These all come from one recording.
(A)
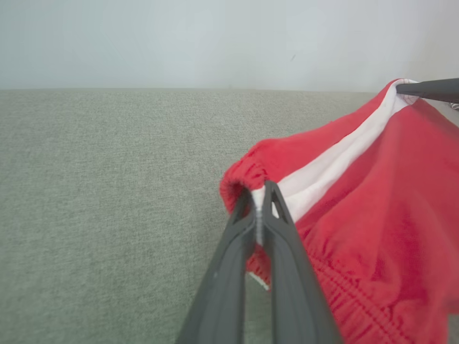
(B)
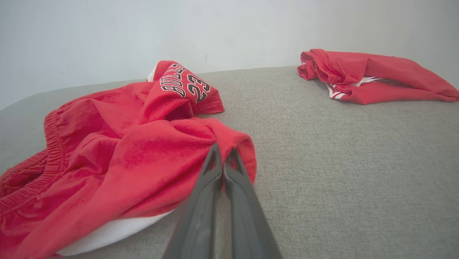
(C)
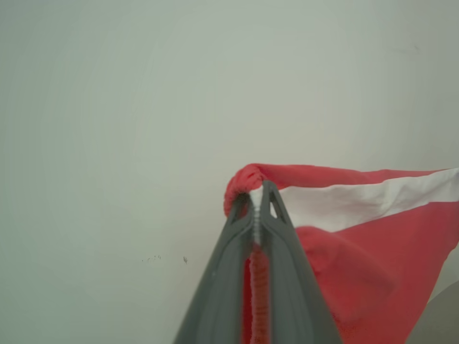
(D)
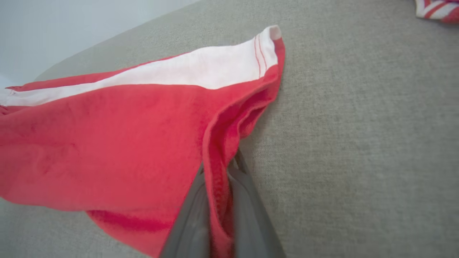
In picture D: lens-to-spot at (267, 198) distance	10.1 cm
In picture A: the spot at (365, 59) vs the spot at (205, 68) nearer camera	the spot at (205, 68)
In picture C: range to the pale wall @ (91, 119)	28.8 cm
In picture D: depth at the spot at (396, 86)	10.2 cm
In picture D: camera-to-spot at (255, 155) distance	11.4 cm
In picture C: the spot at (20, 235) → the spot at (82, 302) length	10.0 cm
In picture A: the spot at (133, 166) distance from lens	17.8 cm
